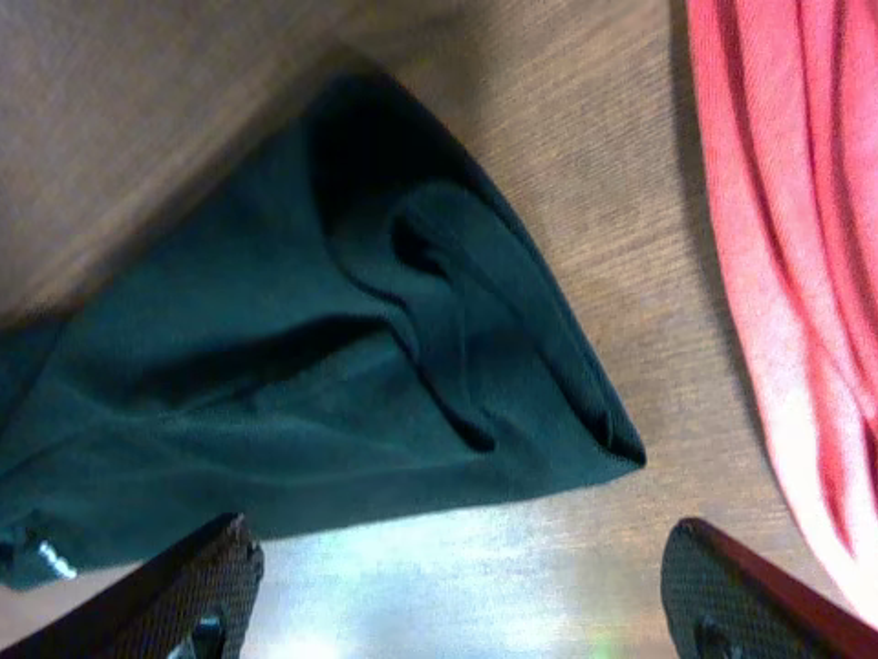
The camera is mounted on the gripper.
To be horizontally centred in the photo, the red garment at pixel (873, 101) would need to move left.
direction to move the black fabric at pixel (328, 374) to reach the red garment at pixel (873, 101), left or right: right
the black fabric at pixel (328, 374) is the destination; in depth from the camera, the red garment at pixel (873, 101) goes farther
Sliding the red garment at pixel (873, 101) over to the black fabric at pixel (328, 374) would move it in the image in this vertical direction: down.
